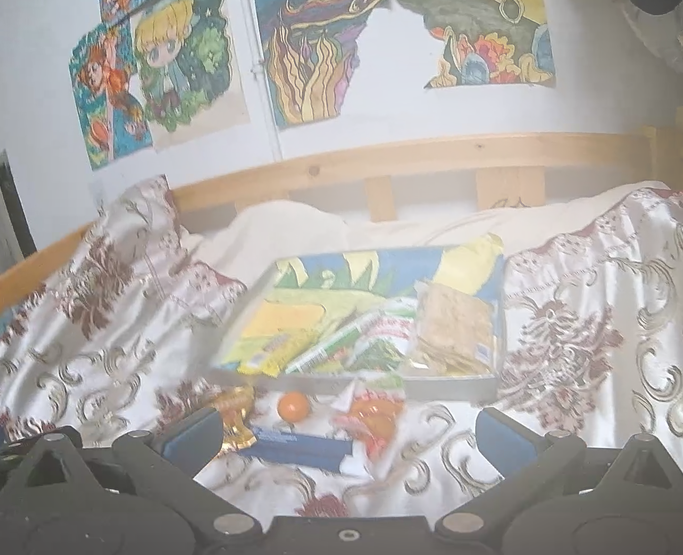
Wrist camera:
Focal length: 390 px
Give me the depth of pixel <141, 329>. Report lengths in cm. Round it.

54cm.

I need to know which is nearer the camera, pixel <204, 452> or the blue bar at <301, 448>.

Pixel <204, 452>.

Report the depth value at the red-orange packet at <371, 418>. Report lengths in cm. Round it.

32cm.

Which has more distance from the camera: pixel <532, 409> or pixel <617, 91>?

Pixel <617, 91>.

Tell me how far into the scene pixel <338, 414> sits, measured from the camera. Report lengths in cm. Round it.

37cm.

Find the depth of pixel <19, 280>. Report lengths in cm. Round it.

51cm.

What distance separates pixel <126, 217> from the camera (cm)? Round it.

60cm.

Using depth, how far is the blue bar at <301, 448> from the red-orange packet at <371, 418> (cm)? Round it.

7cm.

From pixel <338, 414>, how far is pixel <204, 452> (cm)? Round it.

29cm.

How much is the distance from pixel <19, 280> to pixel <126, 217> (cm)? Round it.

23cm.

